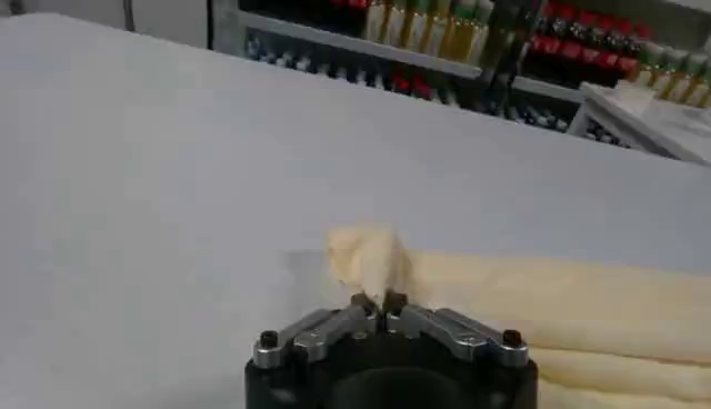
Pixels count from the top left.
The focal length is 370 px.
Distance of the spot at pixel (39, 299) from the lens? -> About 0.193 metres from the camera.
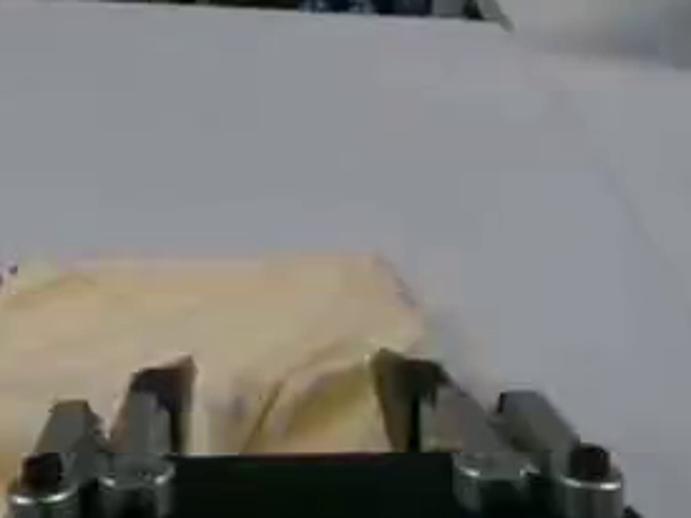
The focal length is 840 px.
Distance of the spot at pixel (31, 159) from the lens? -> About 0.413 metres from the camera.
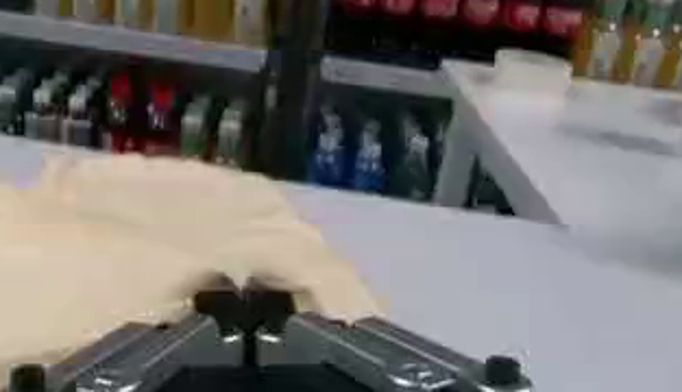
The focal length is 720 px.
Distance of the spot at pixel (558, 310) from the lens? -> About 0.462 metres from the camera.
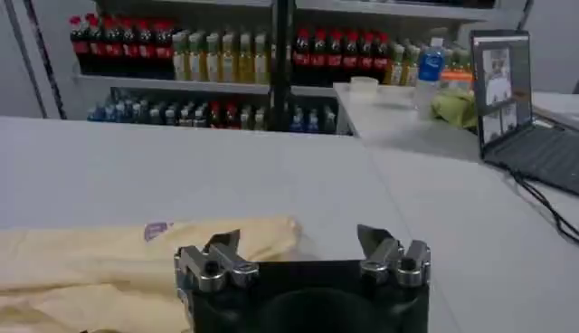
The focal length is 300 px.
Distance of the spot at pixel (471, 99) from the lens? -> About 0.844 metres from the camera.
